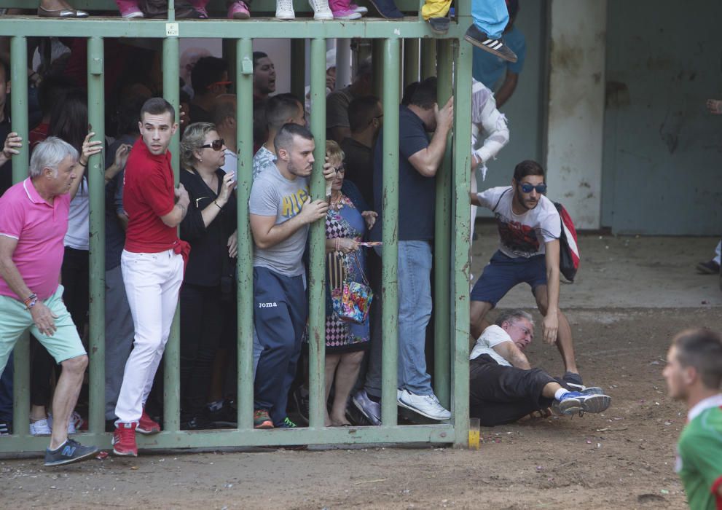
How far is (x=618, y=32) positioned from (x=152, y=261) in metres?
12.6

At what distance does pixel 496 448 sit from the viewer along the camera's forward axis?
40.2 ft

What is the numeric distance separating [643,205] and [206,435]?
40.6 ft

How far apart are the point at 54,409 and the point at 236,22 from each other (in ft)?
7.14

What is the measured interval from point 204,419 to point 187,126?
1.71 metres

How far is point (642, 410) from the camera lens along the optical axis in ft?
45.0

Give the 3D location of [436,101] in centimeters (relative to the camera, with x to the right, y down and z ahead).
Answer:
(43, -86, 1241)

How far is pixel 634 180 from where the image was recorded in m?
23.5

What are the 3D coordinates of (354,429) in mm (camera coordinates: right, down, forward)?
(-36, 956, 12086)

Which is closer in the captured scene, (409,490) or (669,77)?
(409,490)

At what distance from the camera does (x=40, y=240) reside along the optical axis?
10742 millimetres

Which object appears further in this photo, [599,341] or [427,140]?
[599,341]

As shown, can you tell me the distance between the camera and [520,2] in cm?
2294

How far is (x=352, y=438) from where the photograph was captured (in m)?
12.1

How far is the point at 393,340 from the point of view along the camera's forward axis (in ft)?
39.6

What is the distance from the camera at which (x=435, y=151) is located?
12.0 meters

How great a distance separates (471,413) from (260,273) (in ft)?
6.44

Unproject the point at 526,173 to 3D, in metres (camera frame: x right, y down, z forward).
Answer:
(1.05, -0.52, 14.06)

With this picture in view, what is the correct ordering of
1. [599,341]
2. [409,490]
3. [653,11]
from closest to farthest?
[409,490] < [599,341] < [653,11]

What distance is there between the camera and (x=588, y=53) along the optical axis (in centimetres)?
2305

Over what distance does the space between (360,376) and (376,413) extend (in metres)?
0.45

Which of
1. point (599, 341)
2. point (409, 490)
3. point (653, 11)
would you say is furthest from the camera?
point (653, 11)

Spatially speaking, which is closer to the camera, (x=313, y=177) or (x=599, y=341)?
(x=313, y=177)
